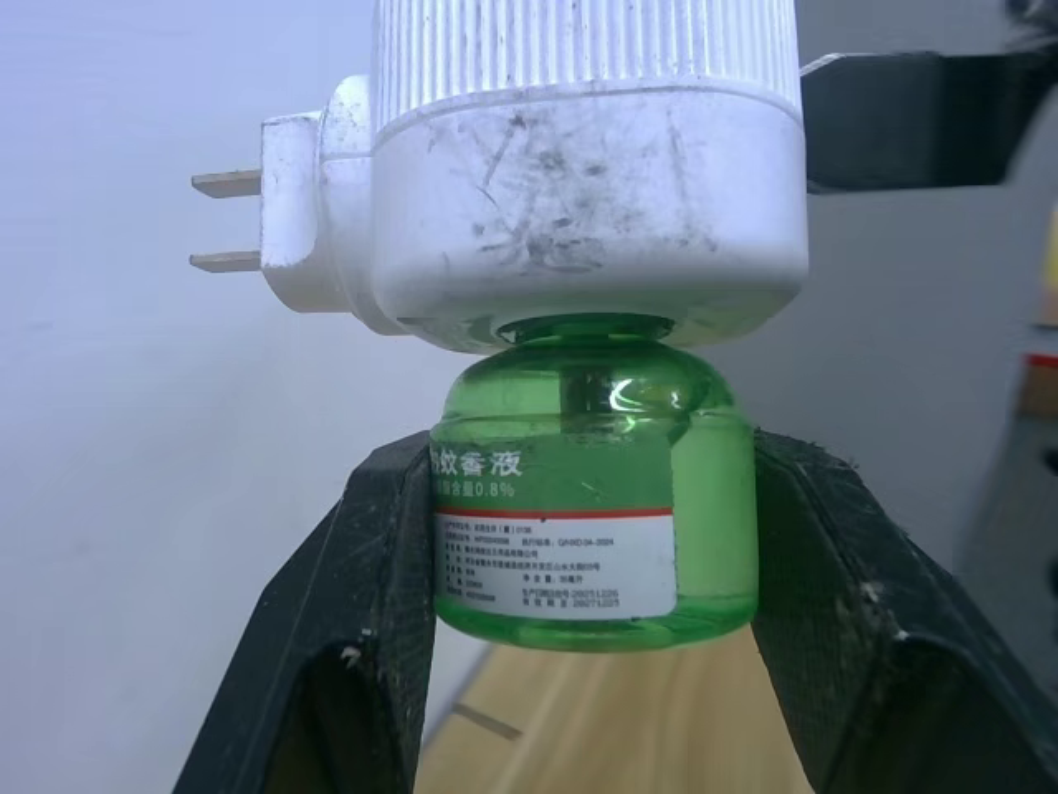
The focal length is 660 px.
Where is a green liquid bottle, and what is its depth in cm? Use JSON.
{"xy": [584, 495], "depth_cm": 7.0}
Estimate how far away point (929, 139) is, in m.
0.136
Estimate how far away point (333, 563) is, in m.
0.066
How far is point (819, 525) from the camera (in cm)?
6.7
